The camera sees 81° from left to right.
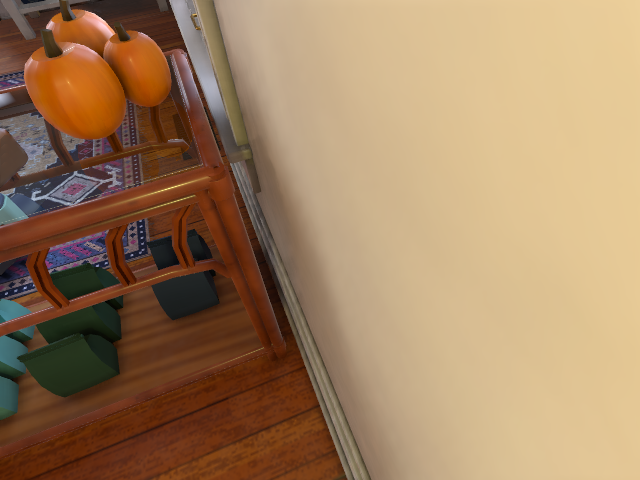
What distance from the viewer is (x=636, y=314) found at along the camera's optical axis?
0.082 meters

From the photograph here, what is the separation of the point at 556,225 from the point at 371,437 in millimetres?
516

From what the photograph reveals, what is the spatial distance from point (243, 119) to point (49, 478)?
39.56 inches

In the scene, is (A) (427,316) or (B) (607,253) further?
(A) (427,316)

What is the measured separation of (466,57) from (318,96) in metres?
0.152

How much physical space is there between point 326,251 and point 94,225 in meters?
0.350

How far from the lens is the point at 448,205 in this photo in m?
0.139

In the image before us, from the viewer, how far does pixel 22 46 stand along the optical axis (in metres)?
2.494

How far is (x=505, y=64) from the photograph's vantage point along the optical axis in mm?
93

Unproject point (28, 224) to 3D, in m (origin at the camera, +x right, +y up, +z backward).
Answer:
(-0.379, 0.020, -0.487)

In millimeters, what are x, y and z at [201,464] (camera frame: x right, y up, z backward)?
(-296, -561, -936)

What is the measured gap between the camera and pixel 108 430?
997 mm

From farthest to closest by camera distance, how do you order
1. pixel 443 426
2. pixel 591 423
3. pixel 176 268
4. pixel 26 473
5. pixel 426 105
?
pixel 26 473
pixel 176 268
pixel 443 426
pixel 426 105
pixel 591 423

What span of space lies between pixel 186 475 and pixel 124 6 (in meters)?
3.227

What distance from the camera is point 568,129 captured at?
0.271 feet

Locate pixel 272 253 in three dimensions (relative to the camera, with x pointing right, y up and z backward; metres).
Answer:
(-0.137, -0.039, -1.076)

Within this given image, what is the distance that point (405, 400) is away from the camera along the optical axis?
0.288 metres

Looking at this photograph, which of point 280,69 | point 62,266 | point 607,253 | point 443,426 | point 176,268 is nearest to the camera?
point 607,253

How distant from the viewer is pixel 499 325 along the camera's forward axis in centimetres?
13.3

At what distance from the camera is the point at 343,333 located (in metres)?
0.461

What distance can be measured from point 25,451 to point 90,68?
1.020 meters

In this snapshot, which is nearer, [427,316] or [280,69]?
[427,316]

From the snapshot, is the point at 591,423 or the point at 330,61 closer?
the point at 591,423
